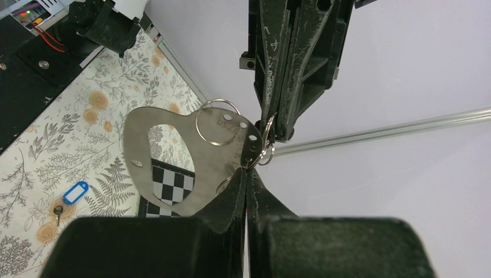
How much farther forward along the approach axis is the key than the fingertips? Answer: 0.094 metres
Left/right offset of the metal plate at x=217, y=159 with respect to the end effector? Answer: left by 0.018 metres
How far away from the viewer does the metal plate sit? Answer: 0.155 metres
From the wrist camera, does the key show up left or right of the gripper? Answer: left
